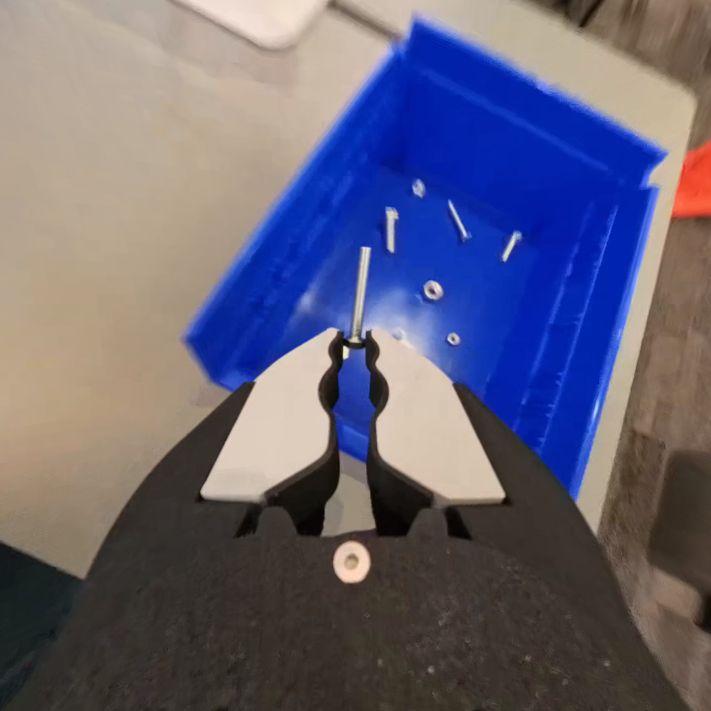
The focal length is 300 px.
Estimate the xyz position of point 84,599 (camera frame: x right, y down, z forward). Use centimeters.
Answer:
(-4.3, 3.9, 4.8)

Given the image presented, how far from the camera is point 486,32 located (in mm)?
372

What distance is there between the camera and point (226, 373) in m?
0.193

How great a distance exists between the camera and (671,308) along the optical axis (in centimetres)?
120.1

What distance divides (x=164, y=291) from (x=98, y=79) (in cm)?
22.7

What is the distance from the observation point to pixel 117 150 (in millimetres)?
270

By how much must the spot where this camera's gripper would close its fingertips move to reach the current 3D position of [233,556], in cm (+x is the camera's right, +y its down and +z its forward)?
(-2.0, 4.3, -9.4)

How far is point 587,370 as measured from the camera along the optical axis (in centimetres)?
18.3

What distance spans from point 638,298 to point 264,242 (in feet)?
1.245

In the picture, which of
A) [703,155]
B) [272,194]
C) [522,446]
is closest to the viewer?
[522,446]

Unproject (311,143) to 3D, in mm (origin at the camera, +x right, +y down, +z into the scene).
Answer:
(-45, -213, 301)

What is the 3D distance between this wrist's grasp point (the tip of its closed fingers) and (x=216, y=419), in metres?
0.078

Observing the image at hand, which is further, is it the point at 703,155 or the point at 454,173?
the point at 703,155

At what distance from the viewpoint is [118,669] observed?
0.039 meters

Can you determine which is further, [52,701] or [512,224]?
[512,224]

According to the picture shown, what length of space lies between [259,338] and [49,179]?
241 millimetres

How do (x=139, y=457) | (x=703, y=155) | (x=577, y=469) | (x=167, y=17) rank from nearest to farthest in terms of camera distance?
(x=577, y=469), (x=139, y=457), (x=167, y=17), (x=703, y=155)

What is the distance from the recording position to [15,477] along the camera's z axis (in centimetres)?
20.7

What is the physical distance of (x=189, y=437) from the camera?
76mm

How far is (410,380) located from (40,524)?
279 millimetres

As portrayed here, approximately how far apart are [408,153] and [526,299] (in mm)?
186

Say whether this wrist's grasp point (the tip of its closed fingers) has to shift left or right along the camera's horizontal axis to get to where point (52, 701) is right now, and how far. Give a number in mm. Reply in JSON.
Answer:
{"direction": "left", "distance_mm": 39}

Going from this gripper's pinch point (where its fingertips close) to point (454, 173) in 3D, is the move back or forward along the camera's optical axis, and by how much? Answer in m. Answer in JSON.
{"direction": "forward", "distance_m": 0.154}

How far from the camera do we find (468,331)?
0.277 metres

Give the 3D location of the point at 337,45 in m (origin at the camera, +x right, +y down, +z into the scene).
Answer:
(-0.020, -0.347, 0.334)

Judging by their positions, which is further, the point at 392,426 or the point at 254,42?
the point at 254,42

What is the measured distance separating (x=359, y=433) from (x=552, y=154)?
27.7 centimetres
